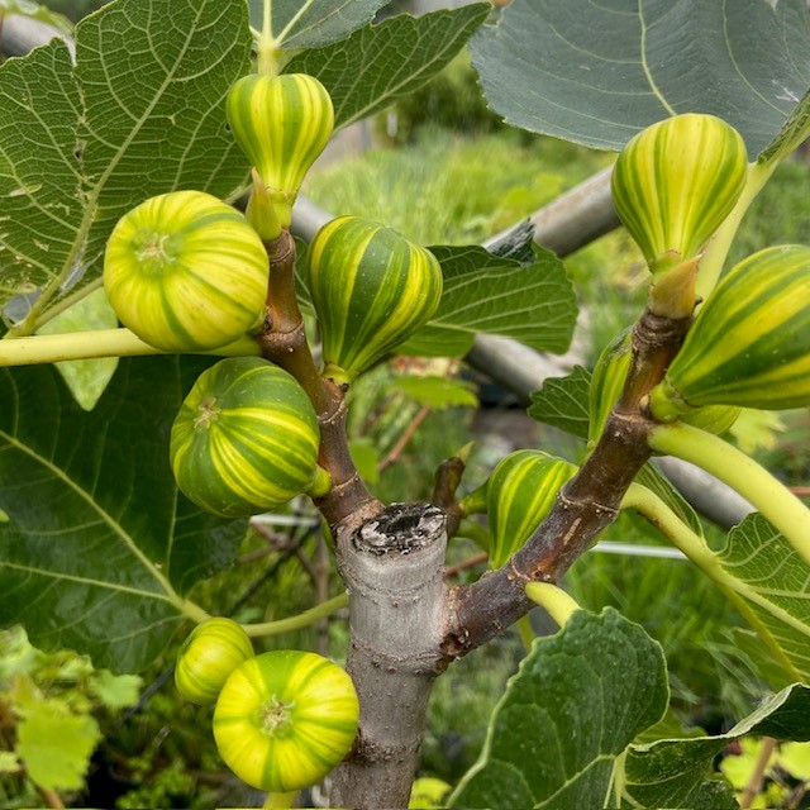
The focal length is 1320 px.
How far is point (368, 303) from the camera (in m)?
0.388
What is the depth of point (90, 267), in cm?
45.6
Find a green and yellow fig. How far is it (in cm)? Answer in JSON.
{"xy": [368, 292], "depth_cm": 38.6}
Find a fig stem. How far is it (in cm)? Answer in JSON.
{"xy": [317, 387], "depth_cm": 39.1}
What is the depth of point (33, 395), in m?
0.481
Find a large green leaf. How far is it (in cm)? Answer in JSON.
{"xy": [570, 718], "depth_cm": 32.7}
